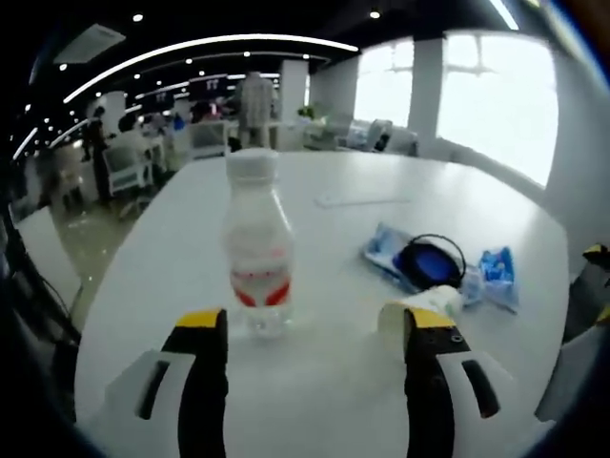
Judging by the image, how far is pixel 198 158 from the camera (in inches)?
75.46

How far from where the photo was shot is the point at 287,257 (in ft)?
0.44

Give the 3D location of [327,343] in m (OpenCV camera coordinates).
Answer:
(0.015, 0.120, 0.183)

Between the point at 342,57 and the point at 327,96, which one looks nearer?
the point at 342,57

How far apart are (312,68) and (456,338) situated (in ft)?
22.45

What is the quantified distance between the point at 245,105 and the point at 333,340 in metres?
2.65

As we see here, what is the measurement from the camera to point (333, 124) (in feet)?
9.11

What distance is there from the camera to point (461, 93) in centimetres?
166.3

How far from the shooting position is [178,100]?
2399 mm

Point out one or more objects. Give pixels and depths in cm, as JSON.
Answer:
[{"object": "upright bottle", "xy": [255, 243], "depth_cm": 12.0}]

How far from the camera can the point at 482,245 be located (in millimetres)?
345

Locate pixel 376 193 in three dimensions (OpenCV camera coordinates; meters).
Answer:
(0.180, -0.094, 0.542)

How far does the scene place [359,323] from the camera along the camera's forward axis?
20.4 cm

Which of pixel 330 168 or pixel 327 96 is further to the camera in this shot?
pixel 327 96

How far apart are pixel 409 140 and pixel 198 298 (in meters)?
2.59

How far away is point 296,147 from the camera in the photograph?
9.716 feet

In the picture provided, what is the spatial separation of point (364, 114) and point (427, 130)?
183.3 centimetres
